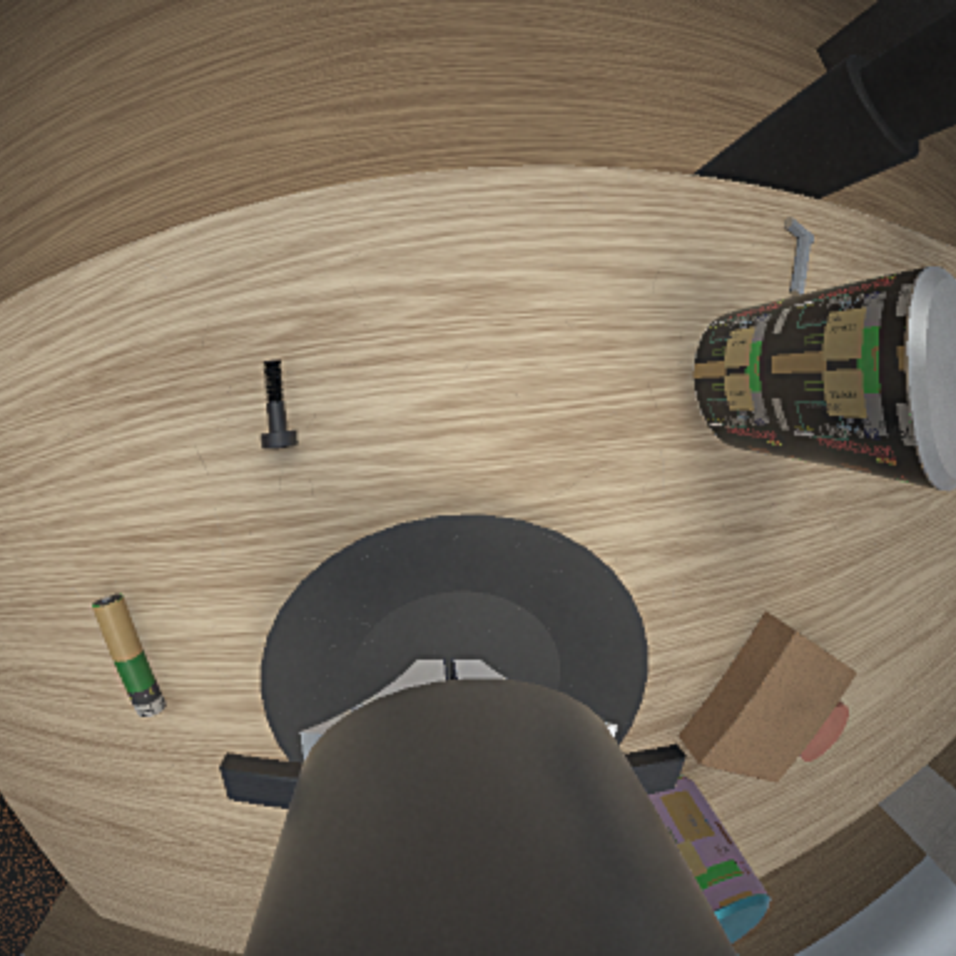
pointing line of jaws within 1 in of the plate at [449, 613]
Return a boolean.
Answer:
True
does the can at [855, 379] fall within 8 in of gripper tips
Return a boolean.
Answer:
True
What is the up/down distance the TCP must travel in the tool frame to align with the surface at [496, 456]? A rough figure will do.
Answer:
Up by 2 in
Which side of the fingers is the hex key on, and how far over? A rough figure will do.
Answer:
Right by 8 in
